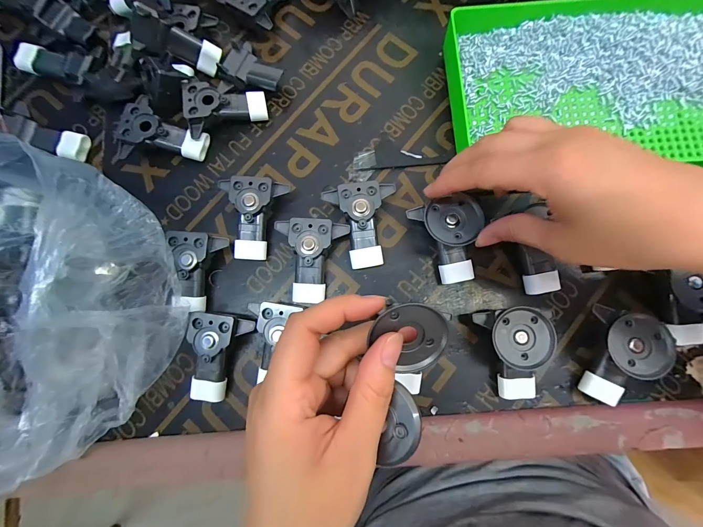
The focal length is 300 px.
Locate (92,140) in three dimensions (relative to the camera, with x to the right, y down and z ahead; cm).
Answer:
(-24.0, -11.4, 28.2)

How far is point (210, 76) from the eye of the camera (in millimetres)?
284

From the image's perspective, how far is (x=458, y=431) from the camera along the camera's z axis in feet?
0.721

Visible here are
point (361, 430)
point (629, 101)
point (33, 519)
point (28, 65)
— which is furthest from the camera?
point (33, 519)

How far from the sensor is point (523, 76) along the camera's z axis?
0.261 m

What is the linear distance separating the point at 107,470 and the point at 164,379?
1.318 metres

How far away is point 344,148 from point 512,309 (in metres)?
0.189

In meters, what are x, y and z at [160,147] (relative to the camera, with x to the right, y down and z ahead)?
(-0.166, -0.100, 0.264)

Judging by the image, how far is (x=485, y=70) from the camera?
10.32 inches

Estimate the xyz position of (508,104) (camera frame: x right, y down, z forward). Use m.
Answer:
(0.132, -0.133, 0.256)

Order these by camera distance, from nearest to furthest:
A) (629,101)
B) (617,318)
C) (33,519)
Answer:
1. (617,318)
2. (629,101)
3. (33,519)

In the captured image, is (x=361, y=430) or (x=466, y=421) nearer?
(x=361, y=430)

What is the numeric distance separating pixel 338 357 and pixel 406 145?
19.7cm

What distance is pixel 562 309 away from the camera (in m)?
0.241

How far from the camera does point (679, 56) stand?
0.246 m

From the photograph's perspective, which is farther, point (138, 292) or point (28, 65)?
point (28, 65)

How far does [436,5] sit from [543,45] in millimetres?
108

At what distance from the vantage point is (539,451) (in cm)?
21.7

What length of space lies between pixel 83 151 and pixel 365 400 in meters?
0.328

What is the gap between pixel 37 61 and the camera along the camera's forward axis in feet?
0.920

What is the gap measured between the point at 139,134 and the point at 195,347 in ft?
0.596

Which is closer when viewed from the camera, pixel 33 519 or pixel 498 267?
pixel 498 267

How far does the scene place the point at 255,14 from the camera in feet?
0.886
